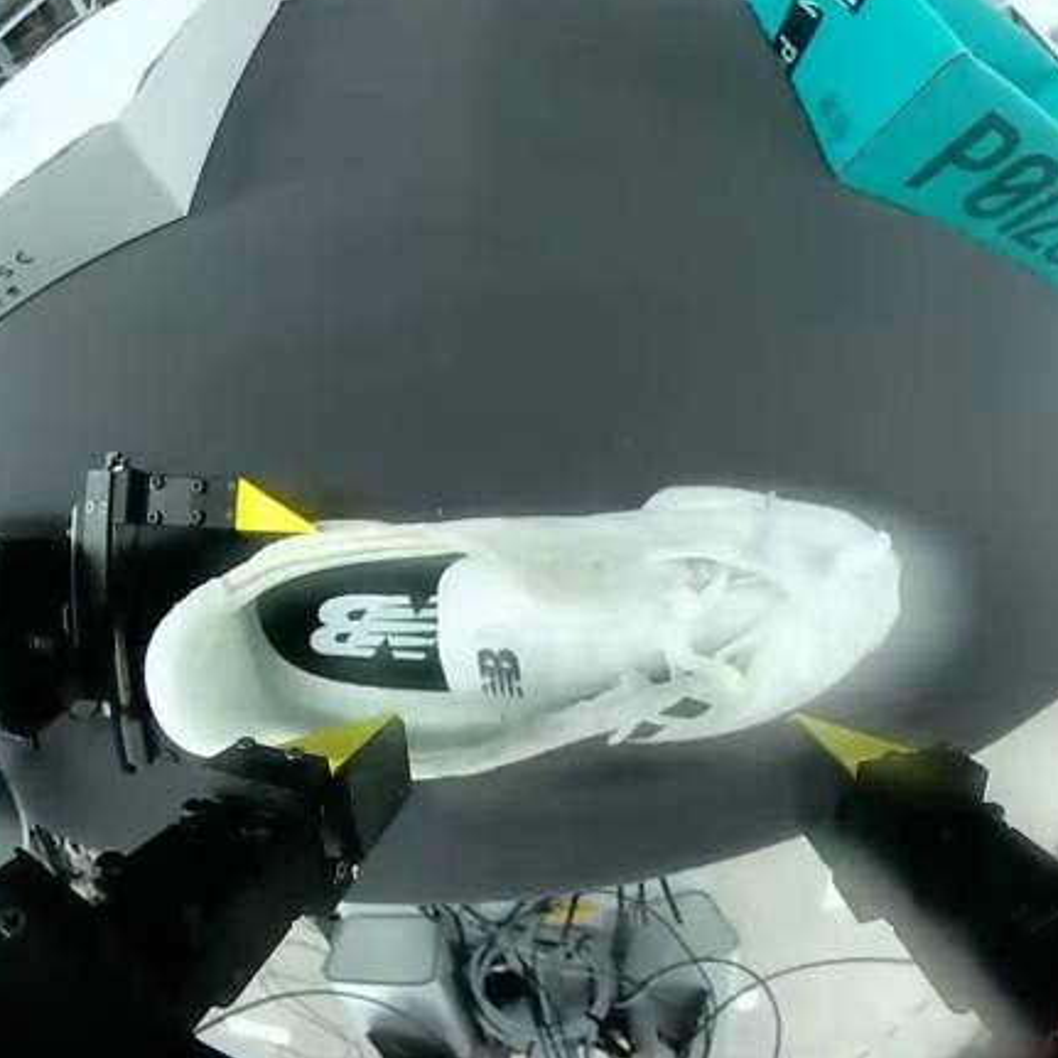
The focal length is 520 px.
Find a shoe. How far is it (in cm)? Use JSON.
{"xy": [681, 617], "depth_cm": 15.4}
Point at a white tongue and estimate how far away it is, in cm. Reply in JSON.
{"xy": [524, 641], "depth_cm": 14.3}
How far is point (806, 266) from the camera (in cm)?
26.9
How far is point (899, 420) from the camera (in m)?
0.28
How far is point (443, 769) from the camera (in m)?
0.15
